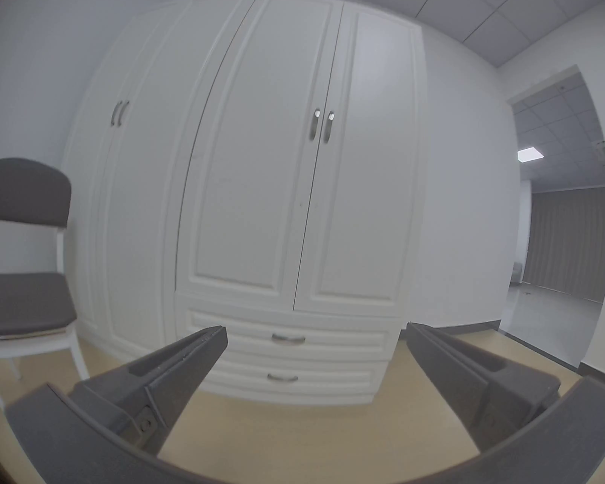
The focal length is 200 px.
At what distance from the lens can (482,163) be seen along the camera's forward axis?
1.172 m

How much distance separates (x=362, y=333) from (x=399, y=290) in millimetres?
199

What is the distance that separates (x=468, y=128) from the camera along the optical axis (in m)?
1.132

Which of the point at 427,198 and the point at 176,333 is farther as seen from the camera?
the point at 427,198

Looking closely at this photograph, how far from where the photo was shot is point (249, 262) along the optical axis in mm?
595

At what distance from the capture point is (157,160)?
0.541 m

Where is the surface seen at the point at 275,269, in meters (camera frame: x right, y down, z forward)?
(-0.084, 0.084, 0.602)

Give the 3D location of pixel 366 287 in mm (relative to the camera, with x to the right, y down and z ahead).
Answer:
(212, 153, 624)

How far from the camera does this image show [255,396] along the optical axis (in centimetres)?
66.1

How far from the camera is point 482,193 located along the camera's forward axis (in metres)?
1.198

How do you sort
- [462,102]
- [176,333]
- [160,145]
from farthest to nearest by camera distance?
1. [462,102]
2. [176,333]
3. [160,145]

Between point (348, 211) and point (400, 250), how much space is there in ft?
0.742

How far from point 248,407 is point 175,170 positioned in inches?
35.35

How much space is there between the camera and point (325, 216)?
59.2 cm

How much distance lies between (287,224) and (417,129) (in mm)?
579

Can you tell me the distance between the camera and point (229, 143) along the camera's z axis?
0.551 meters

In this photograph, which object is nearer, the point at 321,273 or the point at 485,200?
the point at 321,273

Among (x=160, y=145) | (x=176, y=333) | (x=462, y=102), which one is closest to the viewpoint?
(x=160, y=145)

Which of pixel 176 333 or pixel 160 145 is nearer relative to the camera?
pixel 160 145

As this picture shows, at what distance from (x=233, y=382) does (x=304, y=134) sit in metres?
0.922

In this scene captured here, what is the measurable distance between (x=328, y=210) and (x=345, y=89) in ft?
1.416

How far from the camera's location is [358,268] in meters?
0.615

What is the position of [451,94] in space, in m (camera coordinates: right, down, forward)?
(1.230, -1.219, 1.094)
